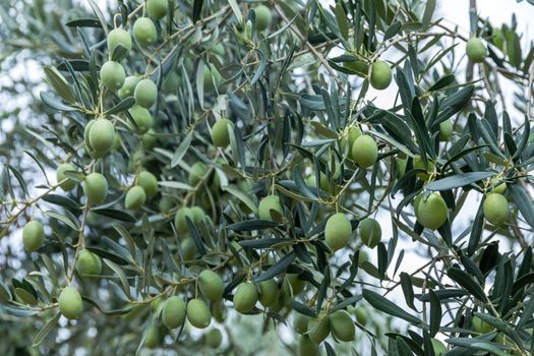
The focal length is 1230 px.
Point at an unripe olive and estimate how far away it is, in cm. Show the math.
Location: (338, 231)
Edges: (335, 251), (340, 213)
Span in the image = √((340 − 335)² + (251 − 213)²) = 38 px
Actual span ≈ 2.4 cm
Distance = focal length × actual span ÷ span in the image = 1230 × 2.4 ÷ 38 = 77.7 cm
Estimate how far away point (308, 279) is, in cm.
85.1
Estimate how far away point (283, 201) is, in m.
0.84
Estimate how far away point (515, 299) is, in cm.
75.0
